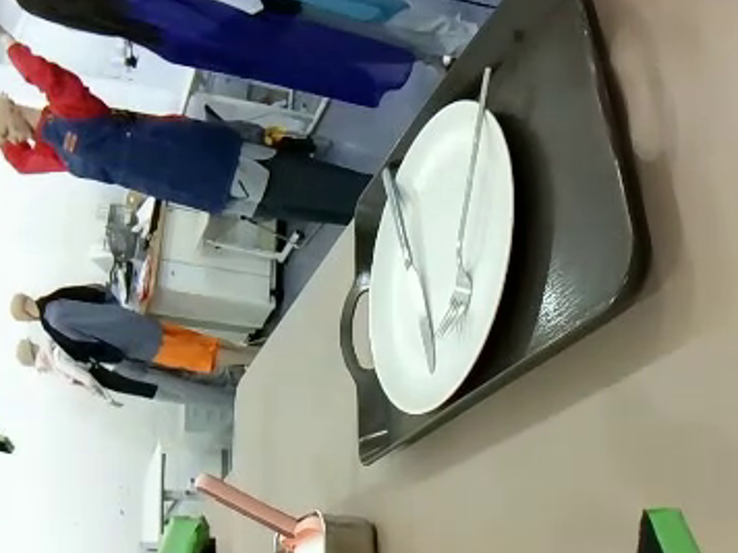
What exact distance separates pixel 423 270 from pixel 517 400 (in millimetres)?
174

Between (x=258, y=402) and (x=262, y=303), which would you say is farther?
(x=262, y=303)

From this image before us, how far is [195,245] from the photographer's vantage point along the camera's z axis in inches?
189.15

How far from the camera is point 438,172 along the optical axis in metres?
0.64

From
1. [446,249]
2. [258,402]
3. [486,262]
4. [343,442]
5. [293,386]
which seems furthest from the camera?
[258,402]

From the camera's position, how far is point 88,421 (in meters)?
5.56

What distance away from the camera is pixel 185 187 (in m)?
2.59

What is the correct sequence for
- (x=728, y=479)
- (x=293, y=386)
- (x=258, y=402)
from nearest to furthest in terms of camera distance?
(x=728, y=479) → (x=293, y=386) → (x=258, y=402)

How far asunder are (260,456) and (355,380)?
466 mm

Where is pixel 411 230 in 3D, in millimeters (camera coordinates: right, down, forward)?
(38, -41, 670)

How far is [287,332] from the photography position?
1093 mm

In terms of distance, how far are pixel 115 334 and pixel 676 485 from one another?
13.331 ft

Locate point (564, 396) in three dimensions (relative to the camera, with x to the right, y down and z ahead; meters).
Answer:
(0.121, 0.074, 0.449)

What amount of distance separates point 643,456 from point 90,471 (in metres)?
5.72

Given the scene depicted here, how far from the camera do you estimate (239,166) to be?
2.64 metres

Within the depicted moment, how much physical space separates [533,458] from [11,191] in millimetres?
5939

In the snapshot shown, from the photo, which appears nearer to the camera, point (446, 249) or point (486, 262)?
point (486, 262)

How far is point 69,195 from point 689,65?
235.04 inches

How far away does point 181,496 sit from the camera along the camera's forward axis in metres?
4.57

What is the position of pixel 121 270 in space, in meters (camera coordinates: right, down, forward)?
(-1.659, -0.059, 4.859)

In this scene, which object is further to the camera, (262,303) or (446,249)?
(262,303)

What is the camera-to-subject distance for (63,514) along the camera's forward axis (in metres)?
5.19

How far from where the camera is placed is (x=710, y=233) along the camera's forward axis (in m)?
0.35
